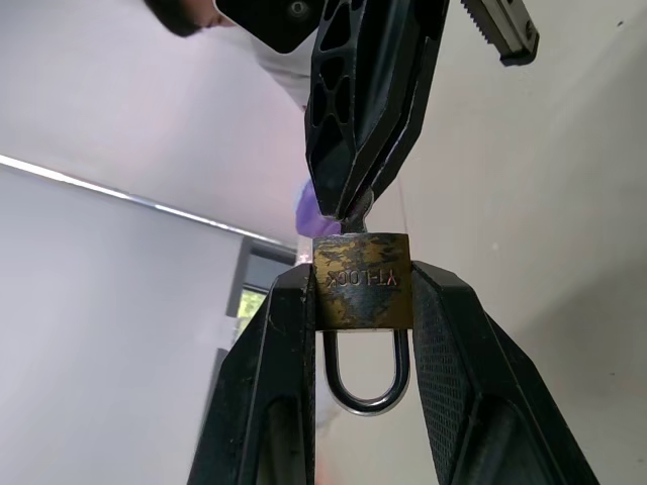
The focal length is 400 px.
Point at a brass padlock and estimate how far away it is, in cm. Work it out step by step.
Location: (362, 270)
Edge pixels: (363, 233), (363, 328)
Size in the image = 328 - 233 = 95 px
Real size ≈ 2.3 cm
Distance = focal length × real size / size in the image = 400 × 2.3 / 95 = 9.7 cm
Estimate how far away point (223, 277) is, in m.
0.986
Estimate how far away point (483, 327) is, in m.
0.068
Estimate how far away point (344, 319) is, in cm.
9.3
